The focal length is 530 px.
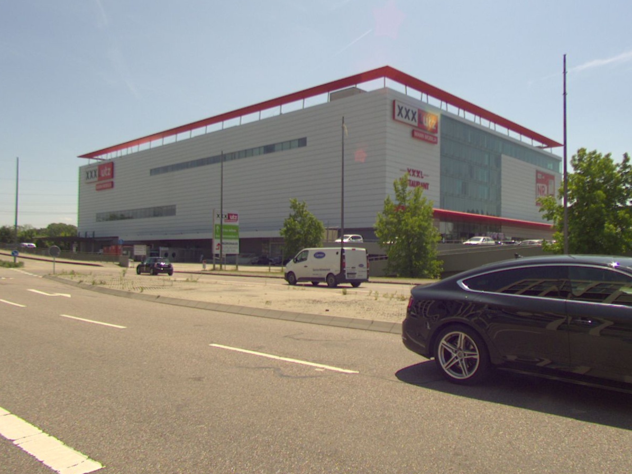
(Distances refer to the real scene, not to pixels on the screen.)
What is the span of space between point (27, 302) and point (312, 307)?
9364mm

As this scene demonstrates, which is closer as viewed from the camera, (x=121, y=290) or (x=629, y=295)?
(x=629, y=295)

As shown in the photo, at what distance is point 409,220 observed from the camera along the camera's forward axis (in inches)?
1484

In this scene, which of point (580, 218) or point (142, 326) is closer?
point (142, 326)

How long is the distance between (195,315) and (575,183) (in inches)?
988

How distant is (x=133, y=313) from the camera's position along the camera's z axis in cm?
1310

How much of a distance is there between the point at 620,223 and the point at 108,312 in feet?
90.1

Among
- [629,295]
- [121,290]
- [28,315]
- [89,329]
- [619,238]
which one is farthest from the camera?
[619,238]

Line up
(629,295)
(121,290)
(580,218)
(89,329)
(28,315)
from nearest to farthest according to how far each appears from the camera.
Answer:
(629,295), (89,329), (28,315), (121,290), (580,218)

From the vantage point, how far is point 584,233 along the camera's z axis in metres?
30.4

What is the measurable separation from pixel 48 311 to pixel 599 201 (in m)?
27.4

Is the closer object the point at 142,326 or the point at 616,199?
the point at 142,326

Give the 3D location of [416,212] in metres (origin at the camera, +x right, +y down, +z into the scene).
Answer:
(7.73, -1.80, 40.29)

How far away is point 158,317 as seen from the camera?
12.1 metres

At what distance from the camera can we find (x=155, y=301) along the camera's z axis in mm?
15711

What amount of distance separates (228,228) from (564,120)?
34.1m

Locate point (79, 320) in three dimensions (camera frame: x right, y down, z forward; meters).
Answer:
(-5.04, 1.75, 11.49)

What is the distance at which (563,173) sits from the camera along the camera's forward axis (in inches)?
1168

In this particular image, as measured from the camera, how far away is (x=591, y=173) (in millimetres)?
29276

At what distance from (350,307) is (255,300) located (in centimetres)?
343

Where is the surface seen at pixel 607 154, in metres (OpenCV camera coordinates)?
(16.77, -4.58, 29.70)

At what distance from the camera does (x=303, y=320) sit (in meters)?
11.0

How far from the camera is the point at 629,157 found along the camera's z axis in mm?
29027
